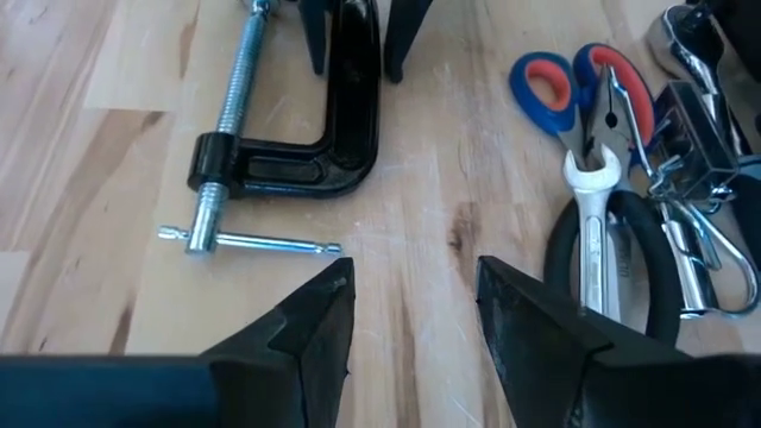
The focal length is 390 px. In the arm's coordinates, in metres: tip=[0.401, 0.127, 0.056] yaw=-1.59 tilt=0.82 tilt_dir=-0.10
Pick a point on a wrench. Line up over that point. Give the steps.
Wrench: at (590, 226)
Where the gripper would land: (390, 321)
Error right in the picture ~ 0.090 m
Error up in the picture ~ 0.041 m
Picture right, in the arm's axes = (cos(yaw), sin(yaw)) = (cos(-1.59), sin(-1.59)) = (-0.019, -1.000)
Picture up, in the arm's axes = (-sin(yaw), cos(yaw)) = (1.000, -0.019)
Move = error right * picture right + error up * picture up = 0.090 * (-0.019, -1.000) + 0.041 * (1.000, -0.019) = (0.039, -0.091) m
New position = tip + move = (0.401, 0.127) + (0.039, -0.091) = (0.440, 0.036) m
Distance to move = sqrt(0.039**2 + (-0.091)**2) = 0.099 m
Lined up to begin with (within 0.02 m)? 0.099 >= 0.02, so no
